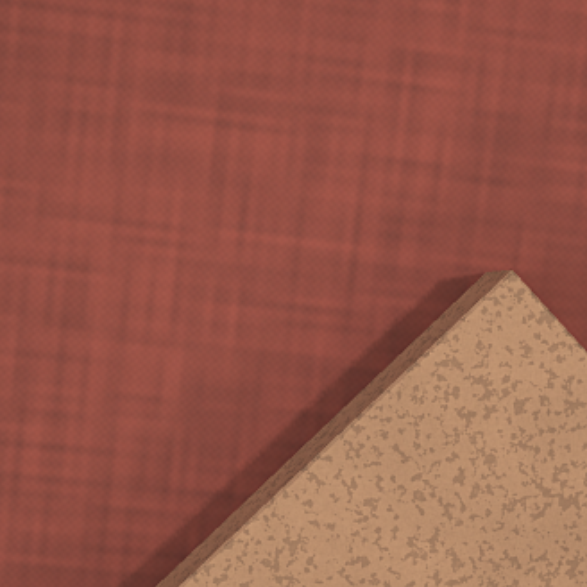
distance from camera to point <244, 51>:
238 mm
distance from camera to point <24, 31>:
235 mm
distance from camera to point <167, 357>:
237 mm
distance from camera to point <371, 47>:
240 mm
distance from camera to point <380, 74>:
240 mm
distance from camera to point <534, 578>:
217 mm
